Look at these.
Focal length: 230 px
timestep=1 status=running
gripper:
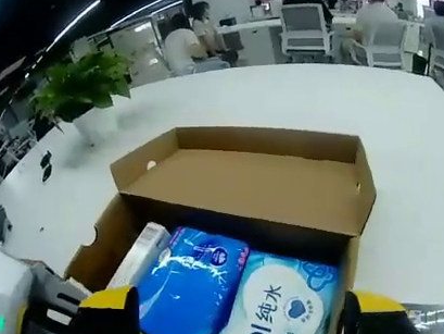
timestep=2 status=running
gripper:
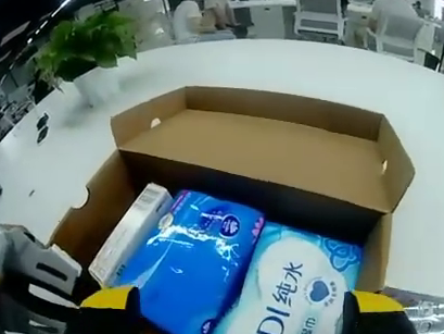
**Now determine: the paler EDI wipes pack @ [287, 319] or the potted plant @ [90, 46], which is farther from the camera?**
the potted plant

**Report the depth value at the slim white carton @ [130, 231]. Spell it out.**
twenty centimetres

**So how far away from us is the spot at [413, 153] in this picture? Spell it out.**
twenty-eight centimetres

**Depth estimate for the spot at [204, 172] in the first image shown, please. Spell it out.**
thirty-one centimetres

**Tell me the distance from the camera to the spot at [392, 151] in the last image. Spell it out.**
seventeen centimetres

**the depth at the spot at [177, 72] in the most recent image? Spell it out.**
seventy-one centimetres

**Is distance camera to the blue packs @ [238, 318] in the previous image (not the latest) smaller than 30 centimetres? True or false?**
true

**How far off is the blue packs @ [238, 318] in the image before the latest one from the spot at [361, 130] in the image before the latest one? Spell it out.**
forty-two centimetres

